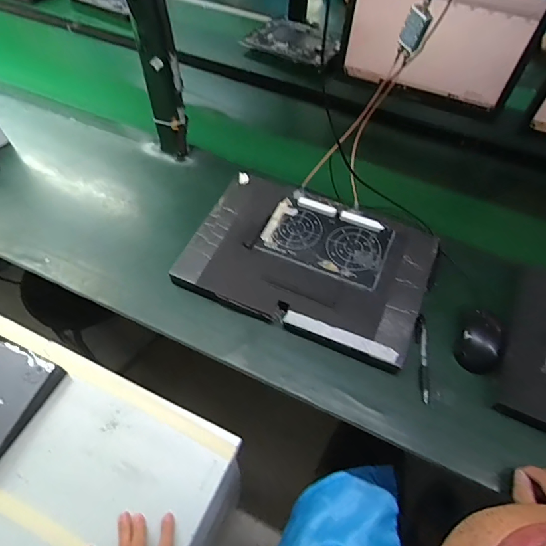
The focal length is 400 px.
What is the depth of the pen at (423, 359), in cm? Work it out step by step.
Edges: (421, 314), (424, 404)
Real span parallel to the image plane ≈ 13.5 cm
Apparent span = sqrt((424 - 421)^2 + (404 - 314)^2) = 90 px
Distance = focal length * real span / apparent span = 400 * 13.5 / 90 = 60.0 cm
